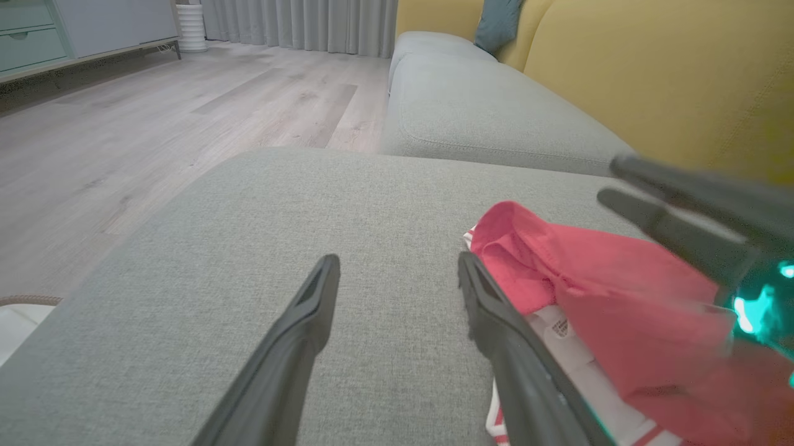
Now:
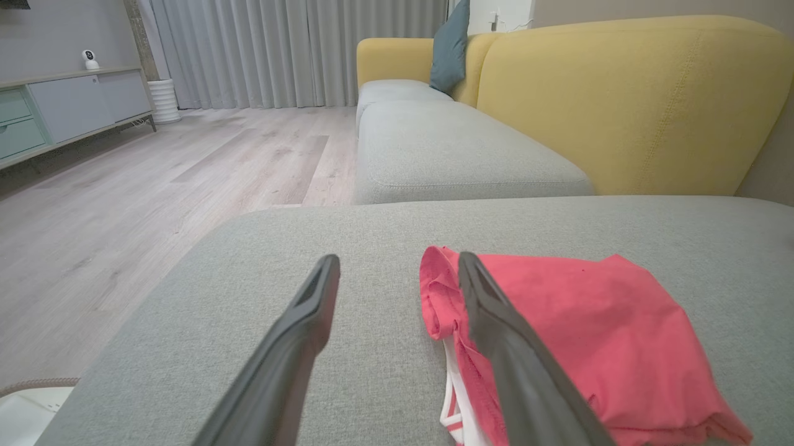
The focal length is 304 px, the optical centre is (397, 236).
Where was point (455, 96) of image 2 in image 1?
[501, 58]
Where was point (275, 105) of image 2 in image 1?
[305, 47]
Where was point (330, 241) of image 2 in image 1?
[357, 188]
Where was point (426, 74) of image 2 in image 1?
[472, 31]
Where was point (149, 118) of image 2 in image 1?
[174, 44]
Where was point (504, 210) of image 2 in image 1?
[559, 182]
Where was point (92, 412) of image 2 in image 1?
[59, 346]
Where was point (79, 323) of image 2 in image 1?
[84, 244]
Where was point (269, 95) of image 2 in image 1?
[300, 35]
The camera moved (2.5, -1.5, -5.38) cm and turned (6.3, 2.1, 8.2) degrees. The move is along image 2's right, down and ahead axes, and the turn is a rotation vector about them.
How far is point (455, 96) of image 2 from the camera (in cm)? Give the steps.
In image 1: (501, 58)
Lens distortion: small
Corrected for the turn = (501, 58) rotated by (-6.3, -2.1, -8.2) degrees = (461, 91)
Disparity in x = 461 - 455 = 6 px, too small to triangulate
Depth ≈ 186.2 cm
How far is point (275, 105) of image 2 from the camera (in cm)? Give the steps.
In image 1: (305, 47)
Lens distortion: small
Corrected for the turn = (305, 47) rotated by (-6.3, -2.1, -8.2) degrees = (276, 103)
Disparity in y = 103 - 105 = -2 px, too small to triangulate
Depth ≈ 348.2 cm
